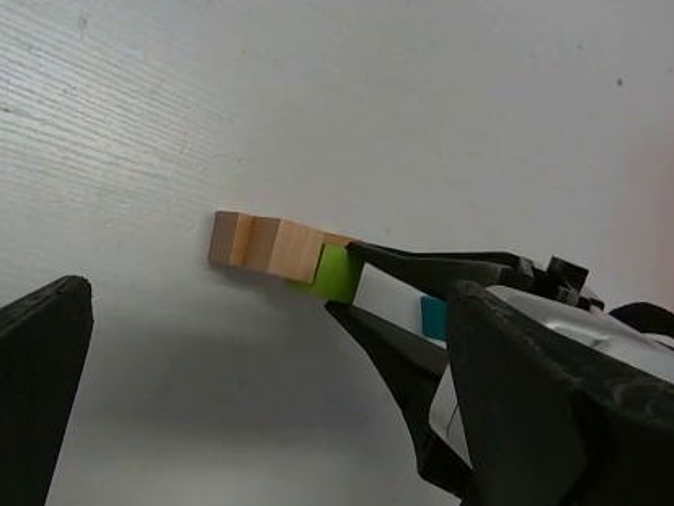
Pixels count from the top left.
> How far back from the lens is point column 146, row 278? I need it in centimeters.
Approximately 30 cm.
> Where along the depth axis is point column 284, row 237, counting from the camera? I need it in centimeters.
About 28 cm from the camera.
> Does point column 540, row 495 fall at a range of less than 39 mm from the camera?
no
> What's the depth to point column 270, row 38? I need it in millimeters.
About 325 mm from the camera.
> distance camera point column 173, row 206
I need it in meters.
That's 0.30 m.
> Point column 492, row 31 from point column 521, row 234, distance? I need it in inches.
That's roughly 5 in.
